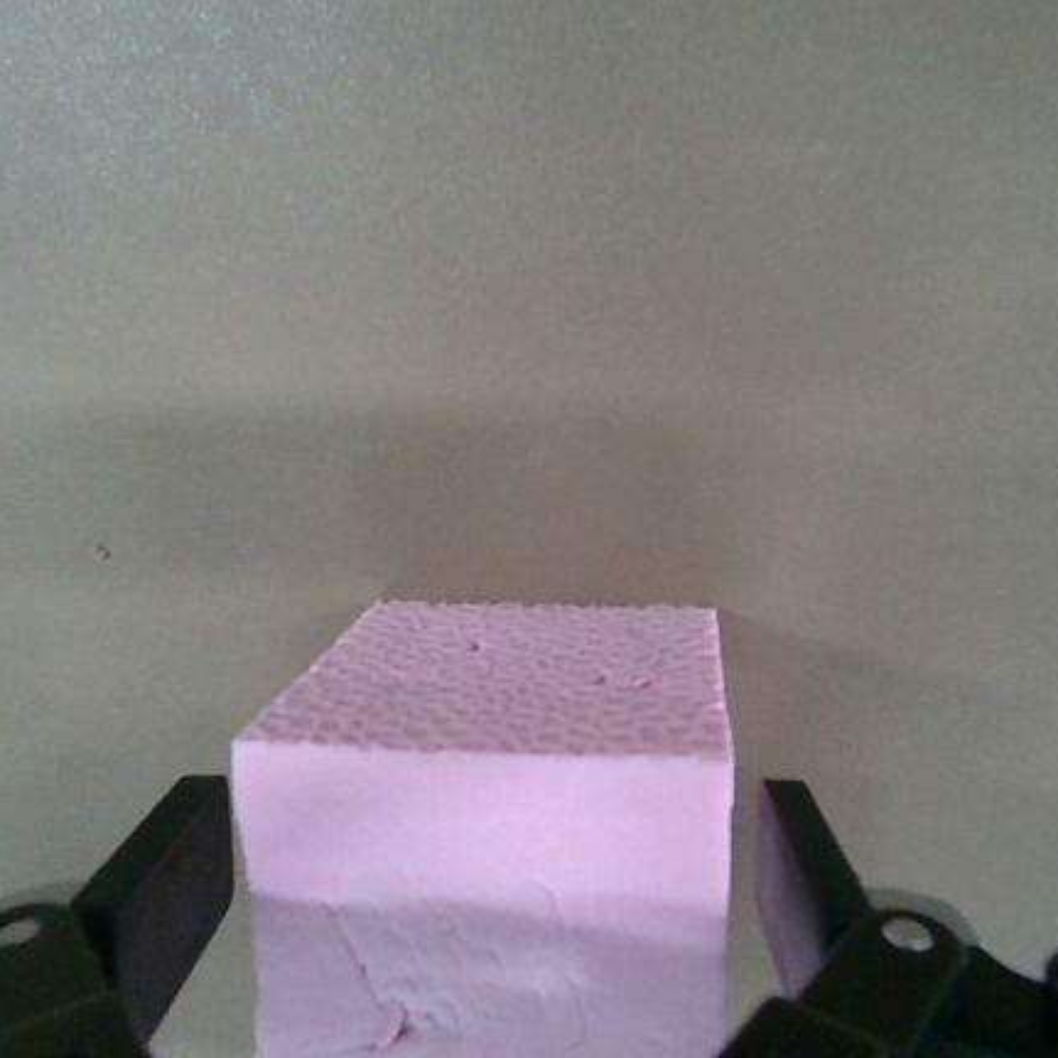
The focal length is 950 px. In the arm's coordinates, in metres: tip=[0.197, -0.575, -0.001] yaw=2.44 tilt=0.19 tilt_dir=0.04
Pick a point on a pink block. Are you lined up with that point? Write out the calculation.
Pink block: at (482, 801)
Where the gripper would land: (504, 804)
Gap right in the picture ≈ 0.010 m (measured in the arm's xy plane; from this camera angle, the point appears left of the landing spot)
Gap up in the picture ≈ 0.036 m
Picture right, in the arm's axes = (cos(yaw), sin(yaw)) = (cos(2.44), sin(2.44)) = (-0.764, 0.645)
Picture up, in the arm's axes = (-sin(yaw), cos(yaw)) = (-0.645, -0.764)
Move = gap right · picture right + gap up · picture up = 0.010 · (-0.764, 0.645) + 0.036 · (-0.645, -0.764) = (-0.031, -0.021) m
New position = tip + move = (0.197, -0.575) + (-0.031, -0.021) = (0.166, -0.596) m
Length of the move = √((-0.031)² + (-0.021)²) = 0.037 m
Lined up (within 0.02 m)? 0.037 ≥ 0.02, so no
